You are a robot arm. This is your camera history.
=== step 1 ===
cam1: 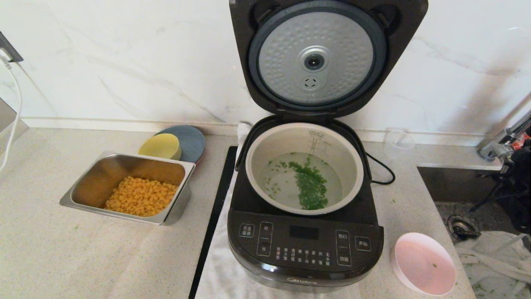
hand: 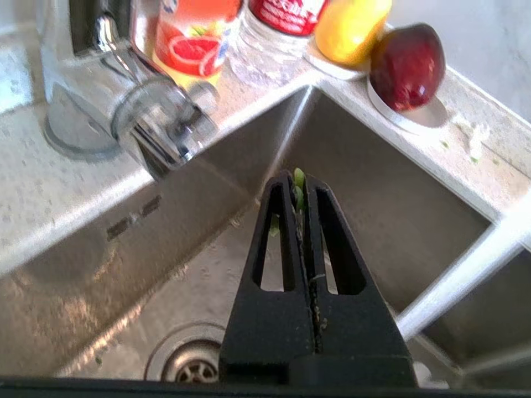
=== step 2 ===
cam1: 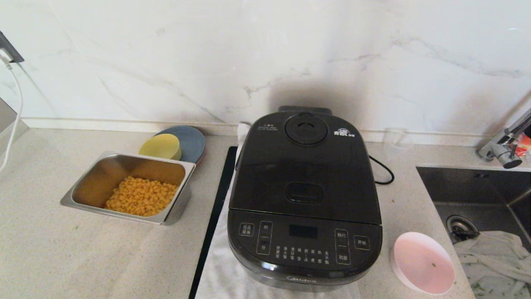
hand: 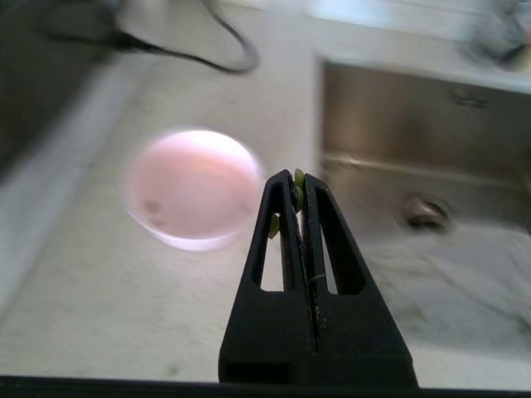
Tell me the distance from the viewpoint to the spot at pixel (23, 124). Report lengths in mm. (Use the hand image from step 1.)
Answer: About 240 mm
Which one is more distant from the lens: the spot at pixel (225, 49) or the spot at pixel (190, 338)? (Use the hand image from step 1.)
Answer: The spot at pixel (190, 338)
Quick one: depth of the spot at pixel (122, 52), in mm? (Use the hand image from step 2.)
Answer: About 475 mm
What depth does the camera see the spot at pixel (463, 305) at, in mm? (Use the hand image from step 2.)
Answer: About 554 mm
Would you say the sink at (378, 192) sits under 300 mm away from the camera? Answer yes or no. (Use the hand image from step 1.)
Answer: No
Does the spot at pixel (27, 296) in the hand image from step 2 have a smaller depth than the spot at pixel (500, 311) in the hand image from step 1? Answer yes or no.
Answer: Yes
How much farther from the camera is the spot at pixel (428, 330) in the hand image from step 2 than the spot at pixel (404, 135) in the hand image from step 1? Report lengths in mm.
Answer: 108 mm
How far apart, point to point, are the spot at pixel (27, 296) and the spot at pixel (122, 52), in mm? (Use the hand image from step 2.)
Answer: About 333 mm
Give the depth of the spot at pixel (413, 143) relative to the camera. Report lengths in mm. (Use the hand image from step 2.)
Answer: About 675 mm
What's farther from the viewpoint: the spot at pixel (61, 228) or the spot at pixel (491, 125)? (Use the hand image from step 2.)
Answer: The spot at pixel (491, 125)
